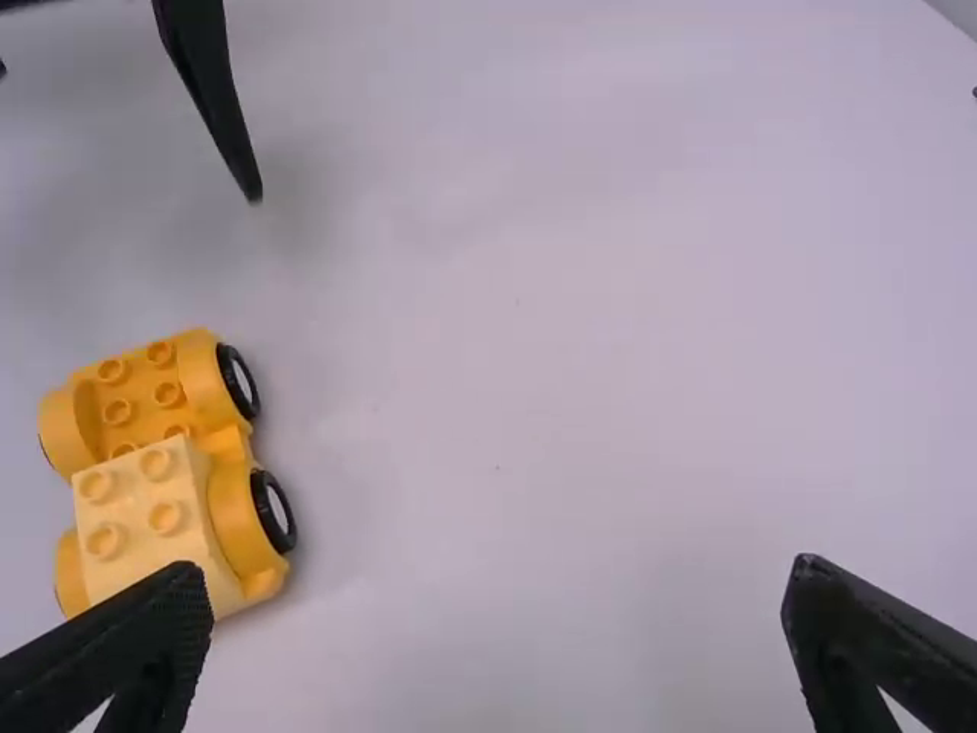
required lateral move for the pale block at pixel (150, 512) ... Left.
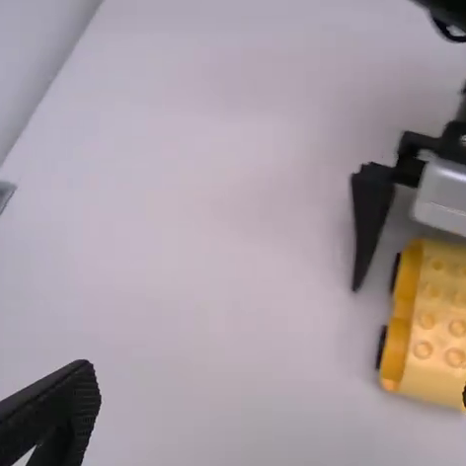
required lateral move for the car at pixel (440, 320) ... Right.
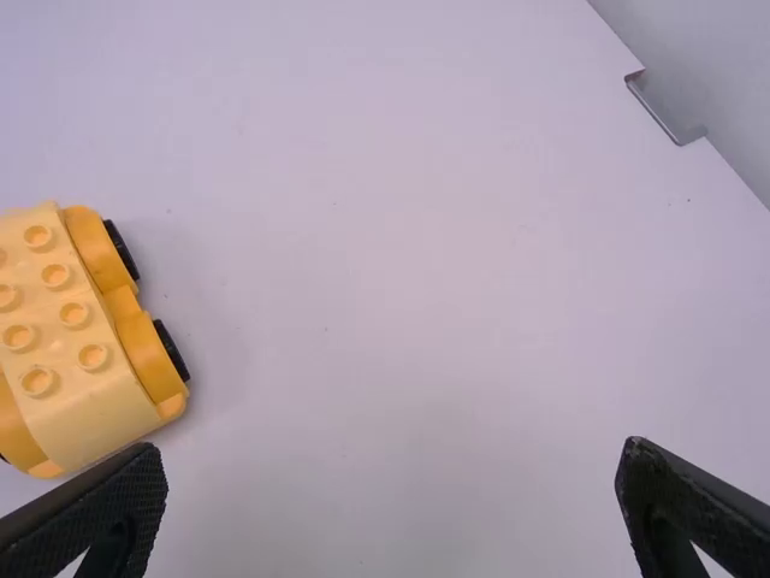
required lateral move for the car at pixel (71, 336) ... Left.
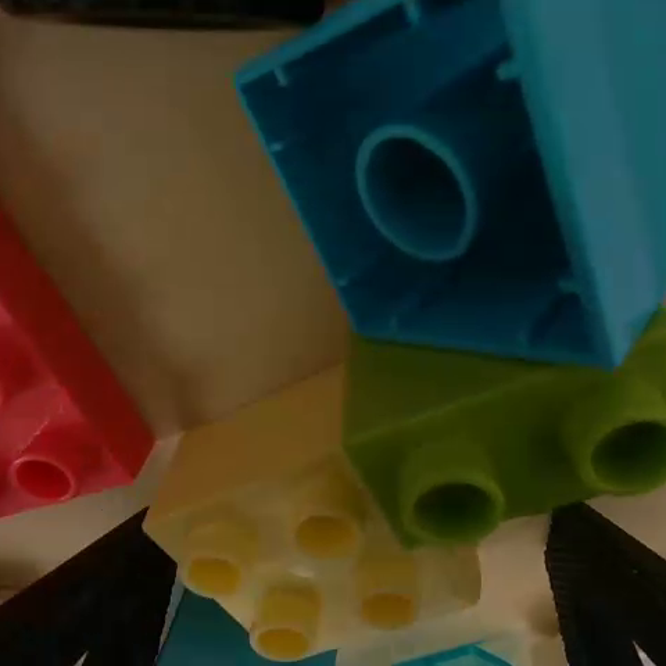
required lateral move for the yellow block at pixel (258, 465) ... Left.
